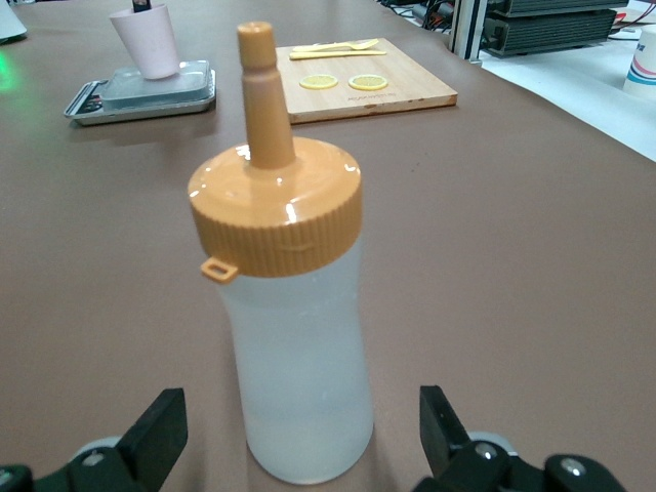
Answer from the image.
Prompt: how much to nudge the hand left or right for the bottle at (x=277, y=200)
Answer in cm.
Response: 0.4 left

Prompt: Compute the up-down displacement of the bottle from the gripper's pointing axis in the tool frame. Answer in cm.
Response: 7.9 up

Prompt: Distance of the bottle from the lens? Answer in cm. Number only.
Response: 10.7

